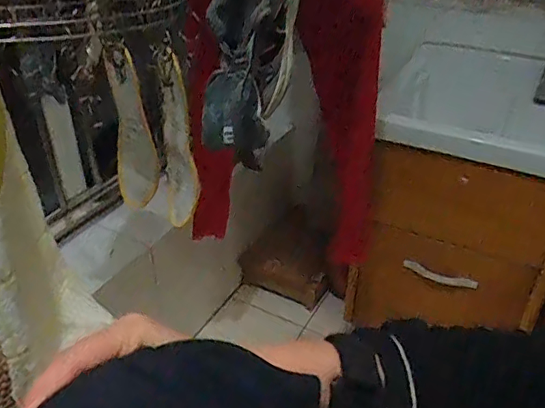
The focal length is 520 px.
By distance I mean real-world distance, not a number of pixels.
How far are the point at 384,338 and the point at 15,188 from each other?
1.883 ft

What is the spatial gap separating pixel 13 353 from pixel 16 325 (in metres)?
0.039

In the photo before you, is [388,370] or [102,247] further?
[102,247]

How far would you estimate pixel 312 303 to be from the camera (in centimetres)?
220.5

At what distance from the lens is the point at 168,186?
0.818 m

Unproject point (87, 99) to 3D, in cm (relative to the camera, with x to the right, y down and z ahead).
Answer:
(-44.7, -25.3, 125.8)

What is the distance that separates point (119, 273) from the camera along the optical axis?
131.0 cm

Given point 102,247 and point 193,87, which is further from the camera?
point 102,247

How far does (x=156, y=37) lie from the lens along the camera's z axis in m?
0.641

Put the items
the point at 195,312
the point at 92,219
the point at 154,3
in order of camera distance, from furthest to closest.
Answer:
the point at 195,312, the point at 92,219, the point at 154,3

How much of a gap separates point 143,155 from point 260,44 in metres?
0.300

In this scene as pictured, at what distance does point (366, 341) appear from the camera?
0.326m

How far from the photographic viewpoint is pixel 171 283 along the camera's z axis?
1606 mm

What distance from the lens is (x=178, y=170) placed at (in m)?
0.776

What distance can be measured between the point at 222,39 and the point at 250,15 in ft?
0.157

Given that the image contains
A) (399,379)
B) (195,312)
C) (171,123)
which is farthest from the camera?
(195,312)

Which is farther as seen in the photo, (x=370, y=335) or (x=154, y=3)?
(x=154, y=3)

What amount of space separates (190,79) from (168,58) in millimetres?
38

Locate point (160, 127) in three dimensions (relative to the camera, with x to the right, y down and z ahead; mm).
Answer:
(-160, -109, 743)

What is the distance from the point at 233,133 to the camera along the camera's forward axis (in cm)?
61.8

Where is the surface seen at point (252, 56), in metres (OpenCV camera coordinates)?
(-0.023, -0.167, 0.590)

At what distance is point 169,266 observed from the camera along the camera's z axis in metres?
1.527

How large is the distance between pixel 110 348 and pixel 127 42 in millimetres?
521
